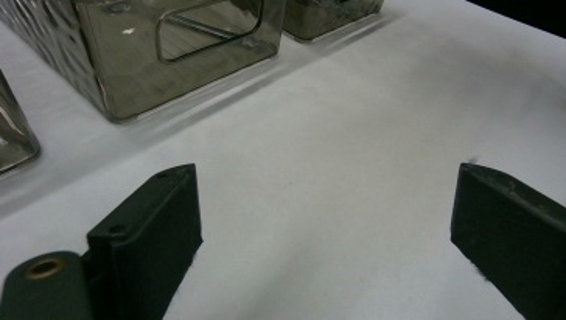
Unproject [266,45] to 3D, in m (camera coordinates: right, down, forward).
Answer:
(-0.013, -0.091, 0.269)

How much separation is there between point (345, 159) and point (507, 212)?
145 mm

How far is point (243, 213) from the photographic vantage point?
180 mm

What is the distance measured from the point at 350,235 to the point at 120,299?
0.438ft

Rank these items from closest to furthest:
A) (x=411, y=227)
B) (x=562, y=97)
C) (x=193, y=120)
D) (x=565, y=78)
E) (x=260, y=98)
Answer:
(x=411, y=227)
(x=193, y=120)
(x=260, y=98)
(x=562, y=97)
(x=565, y=78)

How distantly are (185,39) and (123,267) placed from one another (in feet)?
0.563

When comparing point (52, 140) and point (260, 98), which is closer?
point (52, 140)

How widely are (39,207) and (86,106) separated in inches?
2.97

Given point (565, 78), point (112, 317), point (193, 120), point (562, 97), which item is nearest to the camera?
point (112, 317)

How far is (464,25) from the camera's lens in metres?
0.409

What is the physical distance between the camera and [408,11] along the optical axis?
0.409 meters

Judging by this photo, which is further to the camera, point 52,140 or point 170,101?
point 170,101

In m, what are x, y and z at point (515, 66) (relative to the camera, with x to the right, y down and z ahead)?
(0.254, -0.103, 0.354)

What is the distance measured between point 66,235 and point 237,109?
12.4 cm

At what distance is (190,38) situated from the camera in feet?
0.681

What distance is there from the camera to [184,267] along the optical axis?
91 millimetres

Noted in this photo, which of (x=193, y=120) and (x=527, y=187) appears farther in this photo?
(x=193, y=120)

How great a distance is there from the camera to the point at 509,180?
8.1 cm

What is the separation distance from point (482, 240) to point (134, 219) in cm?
8.3

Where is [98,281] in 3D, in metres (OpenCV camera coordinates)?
(-0.034, 0.023, 0.064)

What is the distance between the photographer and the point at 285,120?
0.236 meters

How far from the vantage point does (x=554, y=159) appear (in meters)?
0.251

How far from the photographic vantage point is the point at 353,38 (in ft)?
1.106
